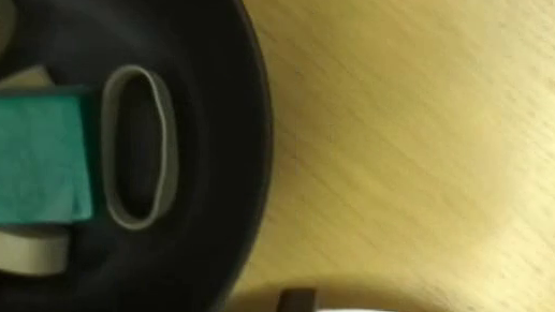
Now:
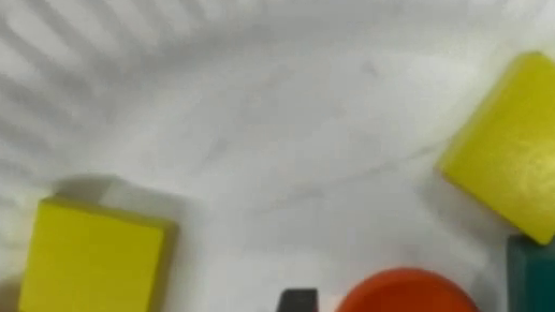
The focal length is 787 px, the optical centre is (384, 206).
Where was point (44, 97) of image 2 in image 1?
out of view
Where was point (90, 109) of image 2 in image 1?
out of view
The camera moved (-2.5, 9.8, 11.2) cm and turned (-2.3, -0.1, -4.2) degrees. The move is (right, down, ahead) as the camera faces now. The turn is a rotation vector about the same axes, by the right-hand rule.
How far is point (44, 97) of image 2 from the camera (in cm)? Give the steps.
Match in image 1: out of view, so can't triangulate
Estimated depth ≈ 16.2 cm
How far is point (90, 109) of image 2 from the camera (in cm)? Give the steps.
Match in image 1: out of view, so can't triangulate
Estimated depth ≈ 16.6 cm
